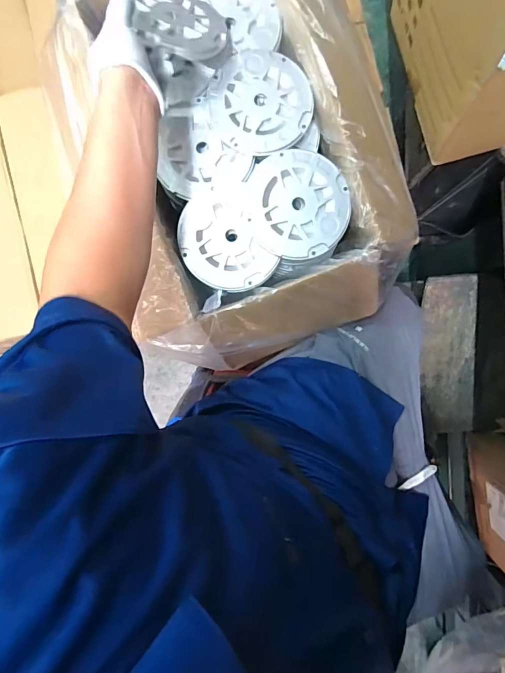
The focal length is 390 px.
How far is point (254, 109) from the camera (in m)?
0.508
